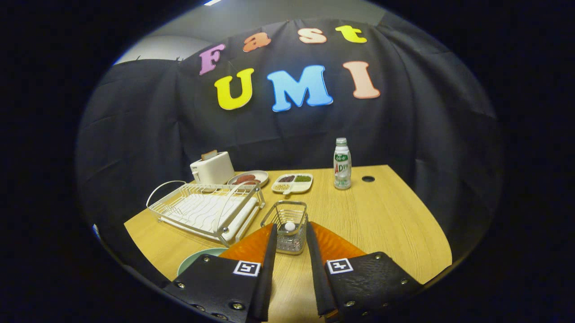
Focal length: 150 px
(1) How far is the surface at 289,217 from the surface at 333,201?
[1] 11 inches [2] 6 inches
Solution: 2
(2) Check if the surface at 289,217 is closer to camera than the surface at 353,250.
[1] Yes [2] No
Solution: 2
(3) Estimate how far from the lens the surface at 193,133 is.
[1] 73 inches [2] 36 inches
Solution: 2
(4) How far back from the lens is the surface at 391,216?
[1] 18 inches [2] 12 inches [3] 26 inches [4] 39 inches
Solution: 2
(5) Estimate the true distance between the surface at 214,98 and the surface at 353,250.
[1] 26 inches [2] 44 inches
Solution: 2
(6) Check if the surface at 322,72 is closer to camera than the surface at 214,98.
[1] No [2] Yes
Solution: 2
